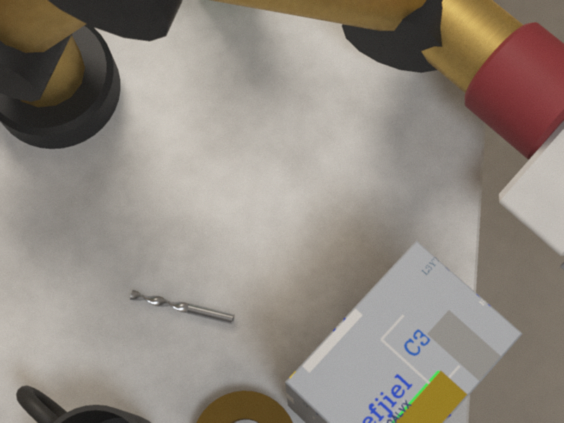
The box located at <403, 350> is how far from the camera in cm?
43.9

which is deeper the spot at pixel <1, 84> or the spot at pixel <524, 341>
spot at pixel <524, 341>

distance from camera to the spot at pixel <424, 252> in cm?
45.2

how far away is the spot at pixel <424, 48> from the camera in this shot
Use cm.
57.1

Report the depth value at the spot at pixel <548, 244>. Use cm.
54.2

